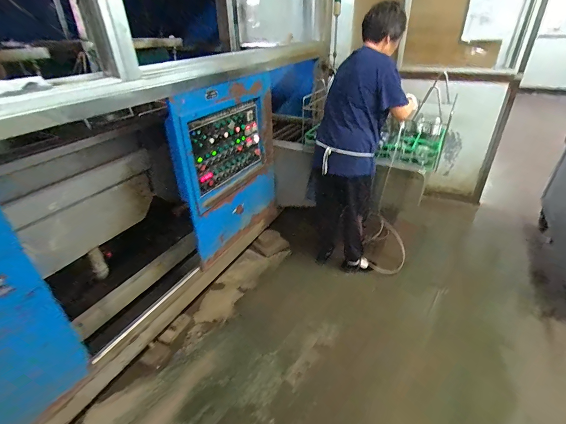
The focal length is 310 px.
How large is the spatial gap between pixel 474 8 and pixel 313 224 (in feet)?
5.82

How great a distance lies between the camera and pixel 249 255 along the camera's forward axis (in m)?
2.18

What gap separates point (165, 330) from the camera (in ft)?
5.47

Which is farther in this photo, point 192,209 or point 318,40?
point 318,40

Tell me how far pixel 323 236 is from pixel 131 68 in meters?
1.43

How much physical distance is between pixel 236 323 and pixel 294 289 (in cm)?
40.4

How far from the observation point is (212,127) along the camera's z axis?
1.44 m

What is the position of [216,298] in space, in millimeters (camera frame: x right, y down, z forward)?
(-410, 531, 1895)

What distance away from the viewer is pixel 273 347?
1.59 meters

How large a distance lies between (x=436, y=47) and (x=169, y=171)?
2.11 m

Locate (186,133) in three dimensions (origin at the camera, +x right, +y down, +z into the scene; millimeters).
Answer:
(-407, -331, 1295)

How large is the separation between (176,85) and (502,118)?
2.23 m

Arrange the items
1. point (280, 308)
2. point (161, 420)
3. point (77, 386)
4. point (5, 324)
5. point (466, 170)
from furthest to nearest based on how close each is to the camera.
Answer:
1. point (466, 170)
2. point (280, 308)
3. point (161, 420)
4. point (77, 386)
5. point (5, 324)

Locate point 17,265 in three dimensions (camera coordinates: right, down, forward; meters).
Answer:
(-1.005, 0.202, 1.164)

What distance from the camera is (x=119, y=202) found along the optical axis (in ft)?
4.91

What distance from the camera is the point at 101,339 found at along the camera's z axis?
4.982ft

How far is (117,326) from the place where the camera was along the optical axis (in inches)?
66.94

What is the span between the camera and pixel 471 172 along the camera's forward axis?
2.48m

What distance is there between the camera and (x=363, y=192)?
168.9cm

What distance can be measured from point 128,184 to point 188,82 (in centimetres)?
60.5

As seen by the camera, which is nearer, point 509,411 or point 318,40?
point 509,411

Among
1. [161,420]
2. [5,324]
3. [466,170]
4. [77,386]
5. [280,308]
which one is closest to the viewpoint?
[5,324]

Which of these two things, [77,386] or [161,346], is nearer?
[77,386]
